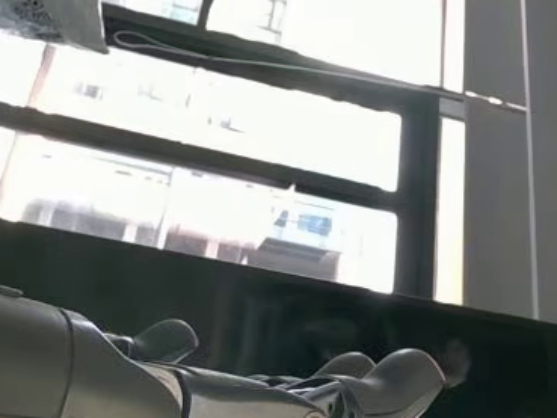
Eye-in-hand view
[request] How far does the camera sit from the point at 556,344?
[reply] Around 45.8 centimeters.
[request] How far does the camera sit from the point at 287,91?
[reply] Around 333.0 centimeters.
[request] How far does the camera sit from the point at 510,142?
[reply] Around 339.3 centimeters.
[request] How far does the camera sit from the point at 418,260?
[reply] Around 314.6 centimeters.
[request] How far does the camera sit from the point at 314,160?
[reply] Around 321.9 centimeters.
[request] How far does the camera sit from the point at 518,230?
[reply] Around 317.6 centimeters.
